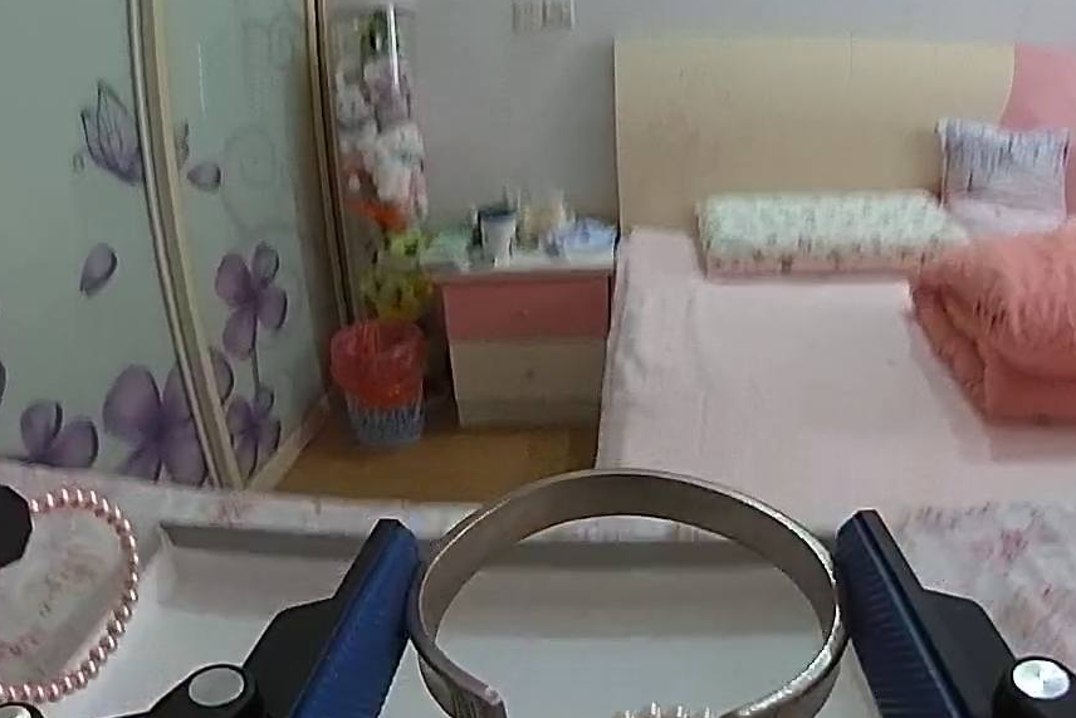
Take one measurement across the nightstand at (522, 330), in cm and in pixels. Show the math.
Actual span ~ 47.0 cm
Edge pixels: (522, 253), (522, 426)
Apparent span = 426 - 253 = 173 px
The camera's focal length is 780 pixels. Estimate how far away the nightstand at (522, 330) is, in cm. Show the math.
Depth = focal length * actual span / apparent span = 780 * 47.0 / 173 = 211.9 cm
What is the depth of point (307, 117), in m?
2.071
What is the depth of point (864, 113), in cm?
206.5
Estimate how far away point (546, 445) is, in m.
2.003
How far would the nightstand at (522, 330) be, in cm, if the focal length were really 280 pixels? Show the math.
Depth = focal length * actual span / apparent span = 280 * 47.0 / 173 = 76.1 cm
